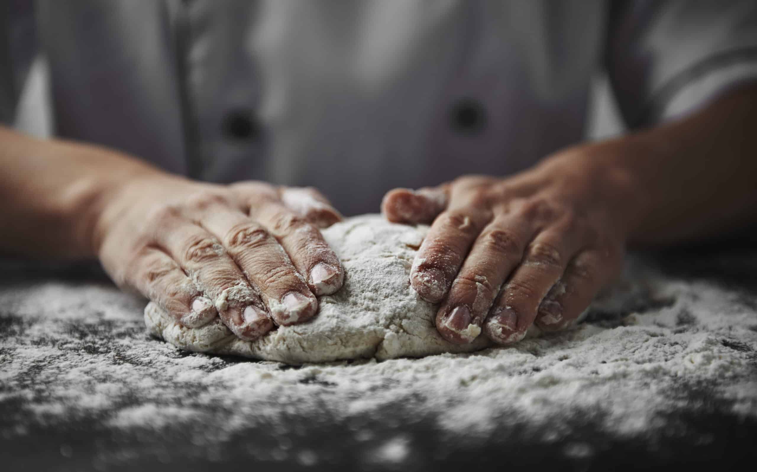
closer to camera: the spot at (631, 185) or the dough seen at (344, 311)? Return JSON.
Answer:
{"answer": "dough seen at (344, 311)"}
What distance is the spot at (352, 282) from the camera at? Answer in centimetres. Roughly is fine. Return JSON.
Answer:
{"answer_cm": 38}
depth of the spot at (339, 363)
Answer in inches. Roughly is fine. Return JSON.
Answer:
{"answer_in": 14}
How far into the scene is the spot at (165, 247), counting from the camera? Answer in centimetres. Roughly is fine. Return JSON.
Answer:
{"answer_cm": 41}
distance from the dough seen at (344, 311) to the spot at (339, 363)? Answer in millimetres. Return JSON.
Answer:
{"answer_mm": 25}
